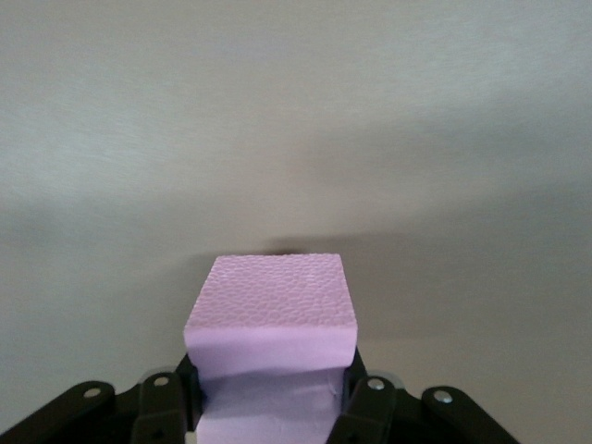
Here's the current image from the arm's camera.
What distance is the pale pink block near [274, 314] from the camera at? About 0.128 meters
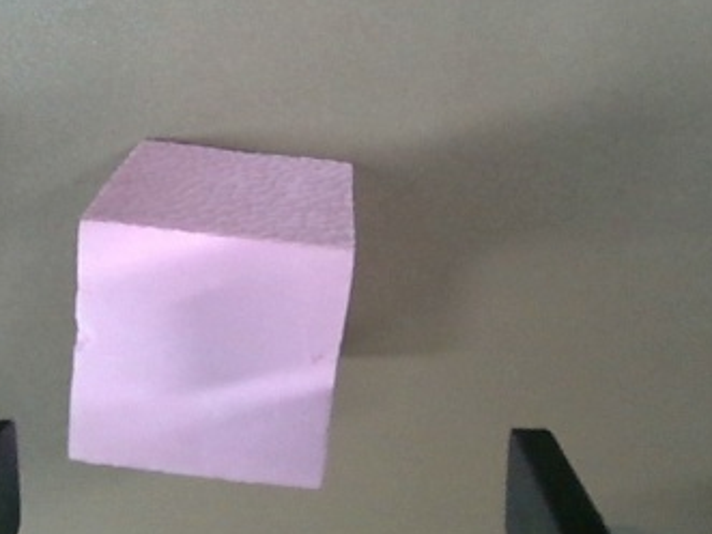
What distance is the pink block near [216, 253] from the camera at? About 0.178 meters
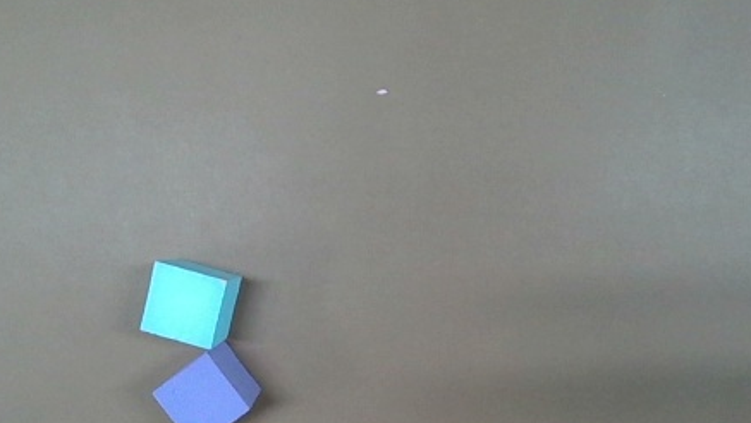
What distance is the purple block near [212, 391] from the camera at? About 0.547 meters
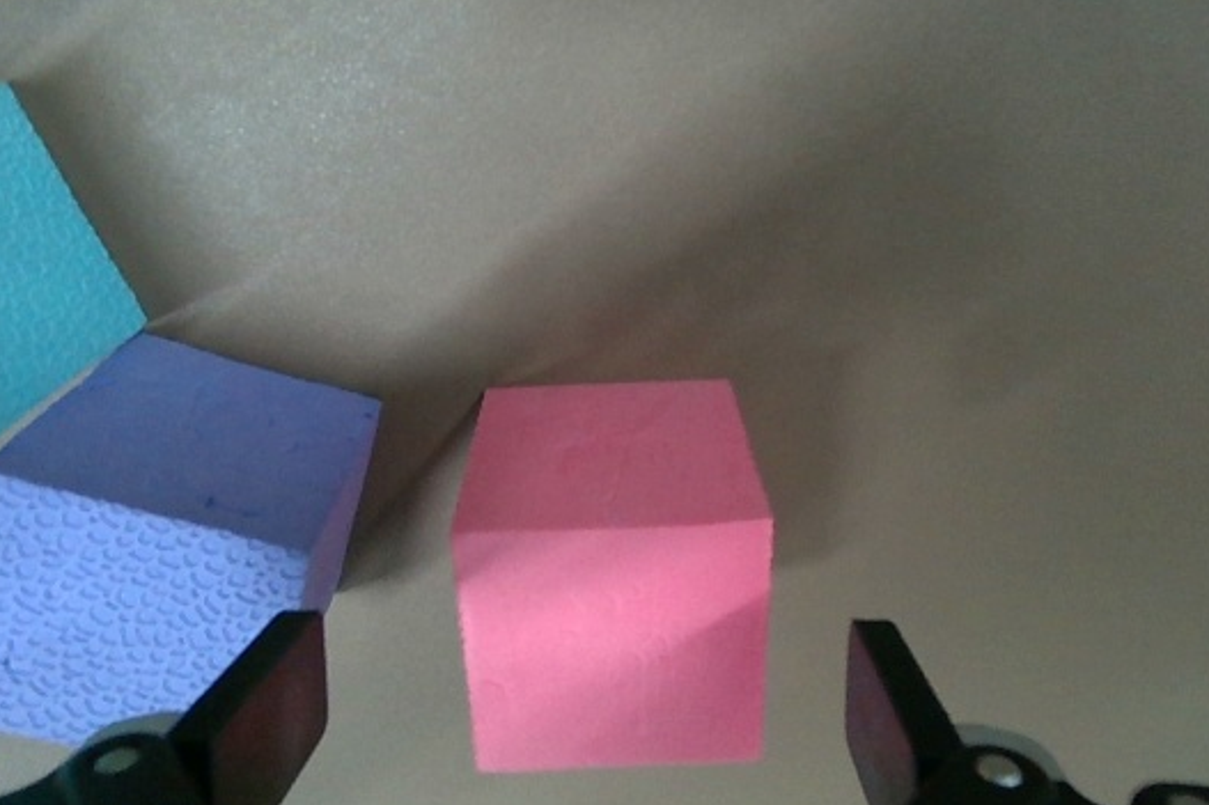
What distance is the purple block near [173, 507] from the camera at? About 0.159 meters
